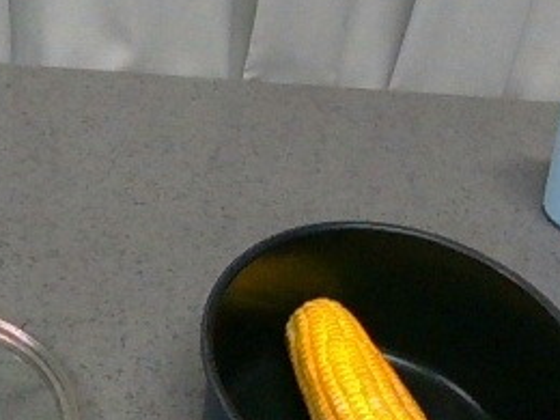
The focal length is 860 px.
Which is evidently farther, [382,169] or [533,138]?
[533,138]

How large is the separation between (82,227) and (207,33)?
0.742ft

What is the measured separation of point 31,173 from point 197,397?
8.84 inches

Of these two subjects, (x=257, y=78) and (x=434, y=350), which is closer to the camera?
(x=434, y=350)

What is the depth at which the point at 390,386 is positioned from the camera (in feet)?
1.292

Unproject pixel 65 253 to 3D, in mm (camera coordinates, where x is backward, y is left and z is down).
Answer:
(-524, 133, 27)

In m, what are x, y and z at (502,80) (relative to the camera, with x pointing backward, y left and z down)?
(-0.750, -0.186, -0.110)

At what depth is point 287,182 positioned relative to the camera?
61.7 cm

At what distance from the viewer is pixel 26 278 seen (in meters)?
0.499

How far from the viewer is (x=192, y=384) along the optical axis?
0.455 m

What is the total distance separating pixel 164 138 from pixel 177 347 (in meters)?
0.215

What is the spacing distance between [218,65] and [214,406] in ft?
1.346

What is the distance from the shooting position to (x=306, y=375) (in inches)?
16.04

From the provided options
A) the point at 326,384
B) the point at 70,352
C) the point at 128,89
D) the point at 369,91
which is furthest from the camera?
the point at 369,91

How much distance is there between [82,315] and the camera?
48.3 cm

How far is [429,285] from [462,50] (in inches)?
13.09

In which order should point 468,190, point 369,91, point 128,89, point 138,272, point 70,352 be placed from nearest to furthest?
point 70,352 → point 138,272 → point 468,190 → point 128,89 → point 369,91

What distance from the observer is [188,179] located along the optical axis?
1.978ft

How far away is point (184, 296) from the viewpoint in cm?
50.7

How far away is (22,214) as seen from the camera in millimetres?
547

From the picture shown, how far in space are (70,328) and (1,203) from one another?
127mm

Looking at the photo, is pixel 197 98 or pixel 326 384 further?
pixel 197 98

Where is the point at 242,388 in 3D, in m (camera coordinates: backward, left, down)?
(-0.440, 0.020, 0.090)
